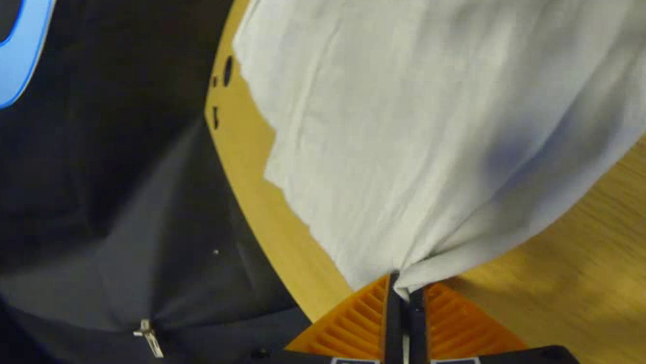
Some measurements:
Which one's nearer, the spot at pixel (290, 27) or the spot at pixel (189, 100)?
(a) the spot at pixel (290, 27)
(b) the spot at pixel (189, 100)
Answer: (a)
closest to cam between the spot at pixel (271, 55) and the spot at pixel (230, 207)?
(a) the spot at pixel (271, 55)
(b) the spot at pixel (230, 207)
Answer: (a)
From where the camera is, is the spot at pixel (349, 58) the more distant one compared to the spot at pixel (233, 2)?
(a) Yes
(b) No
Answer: (b)
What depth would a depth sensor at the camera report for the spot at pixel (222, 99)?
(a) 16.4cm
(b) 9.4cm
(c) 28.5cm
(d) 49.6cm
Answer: (d)
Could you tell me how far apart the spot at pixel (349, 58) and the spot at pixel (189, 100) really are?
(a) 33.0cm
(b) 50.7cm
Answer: (b)
